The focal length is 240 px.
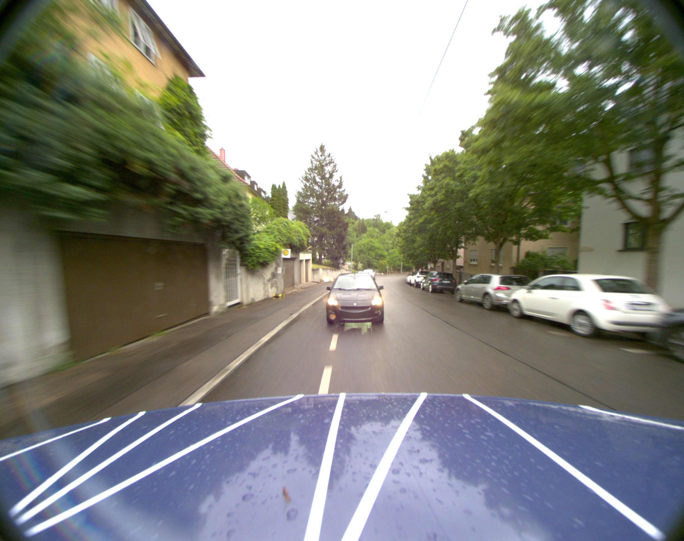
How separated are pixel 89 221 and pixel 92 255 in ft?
2.89

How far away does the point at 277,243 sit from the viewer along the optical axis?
11992 mm

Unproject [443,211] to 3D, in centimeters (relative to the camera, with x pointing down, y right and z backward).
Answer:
(-388, 627, -1505)

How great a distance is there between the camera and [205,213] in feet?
17.7

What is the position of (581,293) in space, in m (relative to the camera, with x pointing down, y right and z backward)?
(0.48, 5.71, -5.76)

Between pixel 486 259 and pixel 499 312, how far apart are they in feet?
47.6

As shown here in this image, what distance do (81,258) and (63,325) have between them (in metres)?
1.06

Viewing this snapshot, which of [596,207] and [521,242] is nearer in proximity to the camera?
[596,207]

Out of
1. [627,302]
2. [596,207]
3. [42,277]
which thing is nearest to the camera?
[42,277]

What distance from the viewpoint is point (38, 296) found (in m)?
3.32

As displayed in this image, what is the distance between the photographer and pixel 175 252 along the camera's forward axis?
233 inches

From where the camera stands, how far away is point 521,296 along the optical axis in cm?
770

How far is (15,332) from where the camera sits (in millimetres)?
3080

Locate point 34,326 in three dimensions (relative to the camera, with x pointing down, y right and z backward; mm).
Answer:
(724, -4189, -3264)

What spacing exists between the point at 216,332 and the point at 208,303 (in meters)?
1.44

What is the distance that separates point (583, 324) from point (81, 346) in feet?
32.4

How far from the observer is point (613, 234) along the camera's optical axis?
10.6m

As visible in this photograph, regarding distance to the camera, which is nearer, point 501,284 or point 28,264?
point 28,264

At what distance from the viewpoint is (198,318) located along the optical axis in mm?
6806

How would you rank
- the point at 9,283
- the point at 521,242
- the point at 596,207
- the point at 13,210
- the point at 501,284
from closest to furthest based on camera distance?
the point at 13,210 → the point at 9,283 → the point at 501,284 → the point at 596,207 → the point at 521,242

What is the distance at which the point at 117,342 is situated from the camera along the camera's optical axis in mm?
4473

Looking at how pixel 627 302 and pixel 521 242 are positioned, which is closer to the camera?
pixel 627 302

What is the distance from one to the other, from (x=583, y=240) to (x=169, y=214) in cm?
1693
